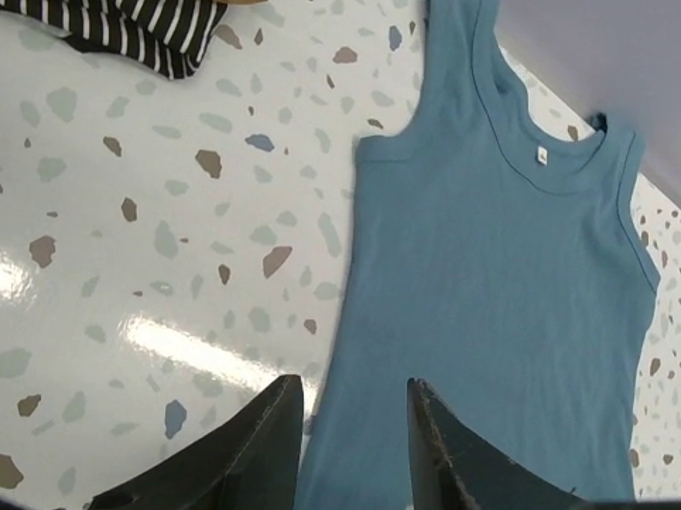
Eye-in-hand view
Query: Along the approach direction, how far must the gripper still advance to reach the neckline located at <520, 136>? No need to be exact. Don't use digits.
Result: thirty-seven centimetres
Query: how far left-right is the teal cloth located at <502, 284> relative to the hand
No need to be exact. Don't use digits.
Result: right: eleven centimetres
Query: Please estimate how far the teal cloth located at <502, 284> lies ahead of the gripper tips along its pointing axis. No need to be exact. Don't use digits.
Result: twenty-four centimetres
